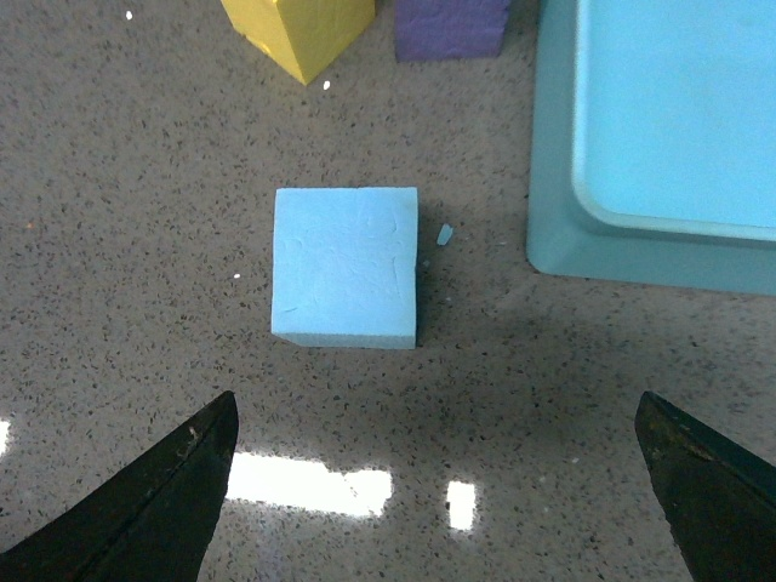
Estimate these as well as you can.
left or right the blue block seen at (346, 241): left
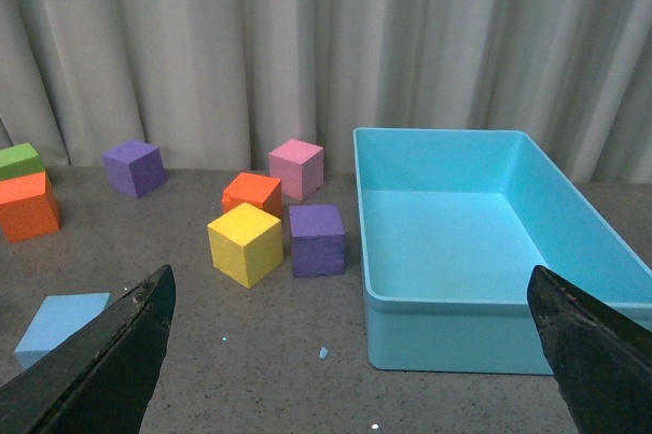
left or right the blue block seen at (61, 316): left
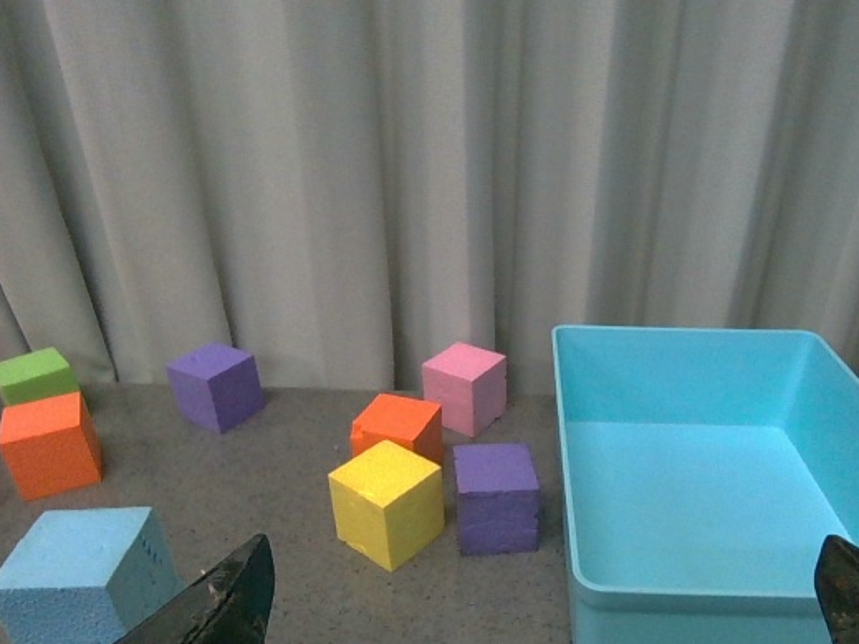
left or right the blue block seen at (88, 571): left
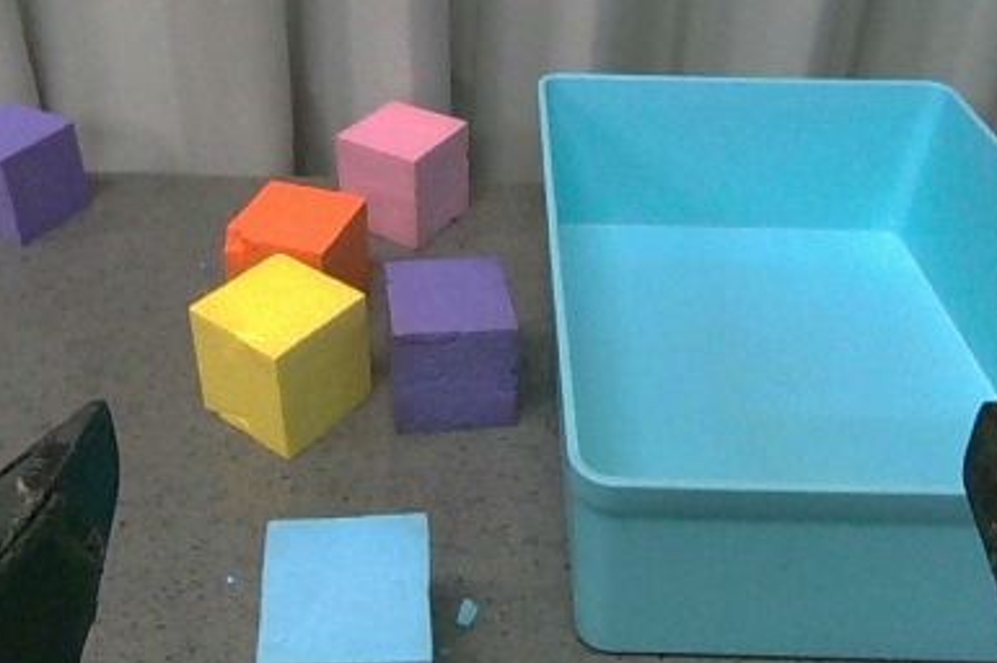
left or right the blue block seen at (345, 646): left
